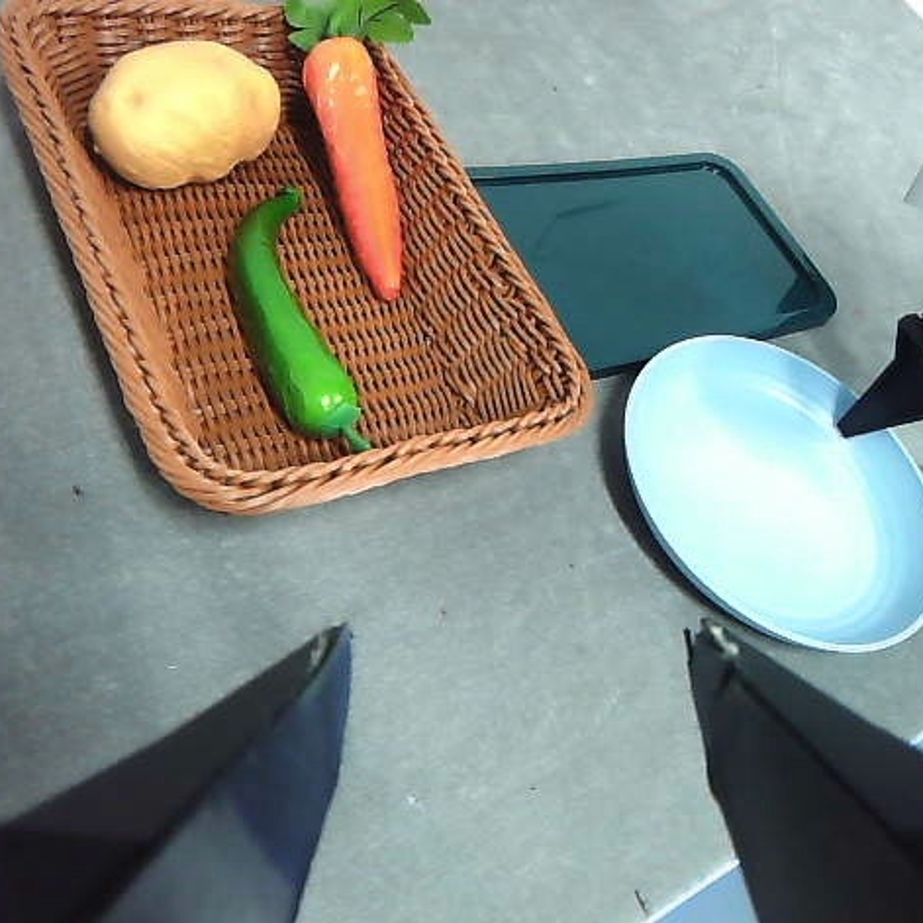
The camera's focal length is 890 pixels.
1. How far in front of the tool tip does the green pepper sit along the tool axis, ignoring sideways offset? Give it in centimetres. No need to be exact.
28 cm
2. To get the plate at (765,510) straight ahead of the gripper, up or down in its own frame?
down
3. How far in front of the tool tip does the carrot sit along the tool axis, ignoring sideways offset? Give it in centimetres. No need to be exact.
37 cm
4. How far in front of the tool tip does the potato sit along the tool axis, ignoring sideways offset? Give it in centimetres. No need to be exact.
34 cm
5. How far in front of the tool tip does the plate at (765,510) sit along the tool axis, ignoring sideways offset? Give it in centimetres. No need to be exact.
35 cm
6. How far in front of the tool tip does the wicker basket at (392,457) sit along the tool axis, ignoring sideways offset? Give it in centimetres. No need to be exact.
22 cm
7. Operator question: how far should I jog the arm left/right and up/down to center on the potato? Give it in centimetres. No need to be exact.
16 cm to the left and 8 cm up
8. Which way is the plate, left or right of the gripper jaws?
right
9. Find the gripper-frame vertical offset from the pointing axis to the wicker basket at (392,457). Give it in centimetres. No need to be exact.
5 cm down
